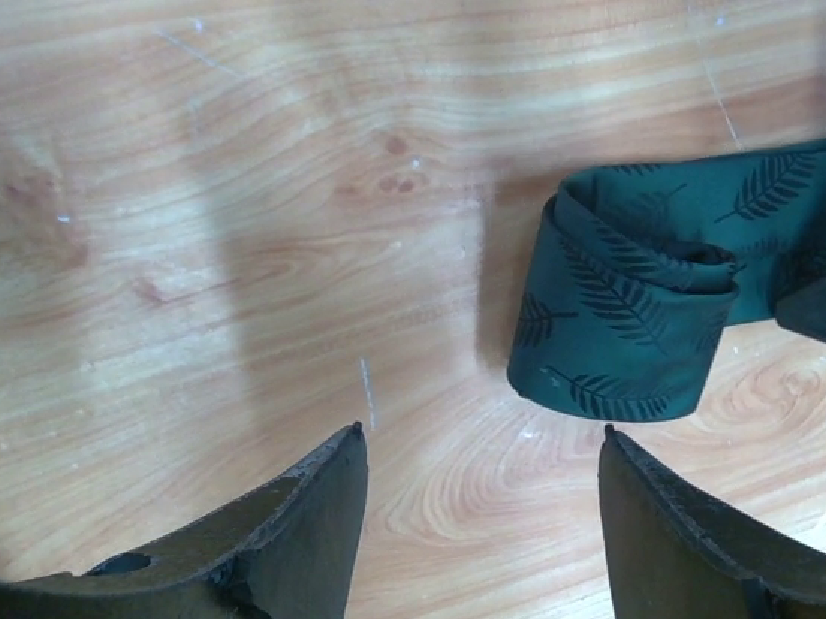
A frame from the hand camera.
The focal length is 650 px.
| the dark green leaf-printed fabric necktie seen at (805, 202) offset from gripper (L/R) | Right 105 mm |
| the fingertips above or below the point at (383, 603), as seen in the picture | Above |
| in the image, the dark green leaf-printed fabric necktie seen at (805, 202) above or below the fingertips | Above |
